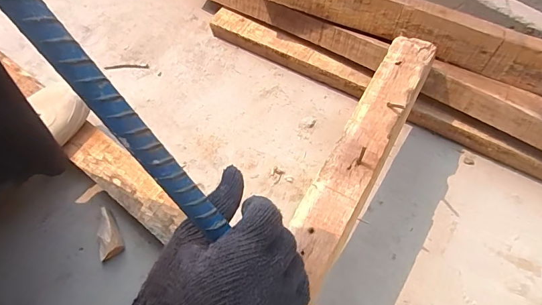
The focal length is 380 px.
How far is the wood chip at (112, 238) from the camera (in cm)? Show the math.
Endpoints: (103, 206), (109, 260)
Real size: about 7.1 cm
Apparent size = sqrt((109 - 103)^2 + (260 - 206)^2) = 54 px
Depth = focal length * real size / apparent size = 380 * 7.1 / 54 = 50.0 cm
